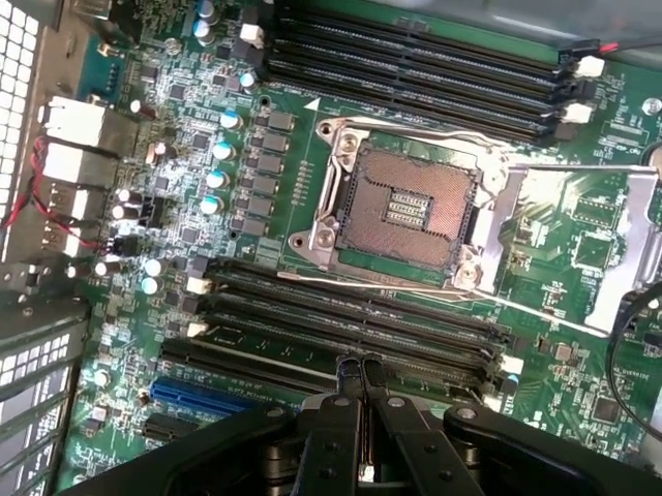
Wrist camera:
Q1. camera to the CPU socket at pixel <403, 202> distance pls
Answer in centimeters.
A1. 19.5

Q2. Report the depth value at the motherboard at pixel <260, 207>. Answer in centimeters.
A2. 19.2

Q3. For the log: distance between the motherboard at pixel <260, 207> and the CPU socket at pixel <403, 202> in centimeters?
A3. 6.8

